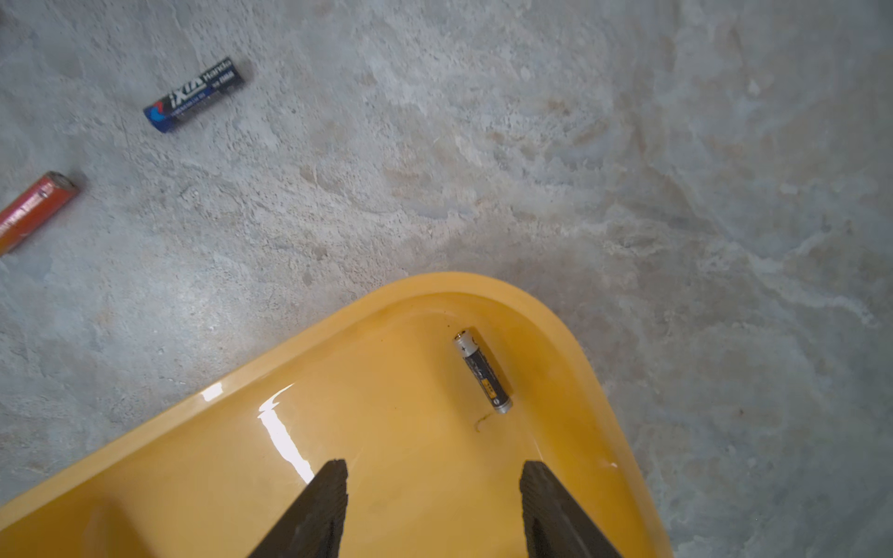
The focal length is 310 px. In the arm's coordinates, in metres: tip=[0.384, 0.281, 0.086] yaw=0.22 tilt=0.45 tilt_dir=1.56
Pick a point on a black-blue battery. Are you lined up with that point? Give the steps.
Black-blue battery: at (200, 91)
Where the gripper would land: (420, 395)
Gap right in the image ~ -0.101 m
Gap up in the image ~ 0.133 m
Image right, in the arm's axes = (cos(yaw), sin(yaw)) = (cos(0.22), sin(0.22)) = (0.976, 0.218)
Image up, in the arm's axes = (-sin(yaw), cos(yaw)) = (-0.218, 0.976)
Move = gap right * image right + gap up * image up = -0.101 * (0.976, 0.218) + 0.133 * (-0.218, 0.976) = (-0.128, 0.108) m
Target = tip + move = (0.384, 0.281) + (-0.128, 0.108) = (0.256, 0.389) m
Length of the move = sqrt((-0.128)**2 + 0.108**2) = 0.167 m
Lined up (within 0.02 m)? 0.167 >= 0.02, so no
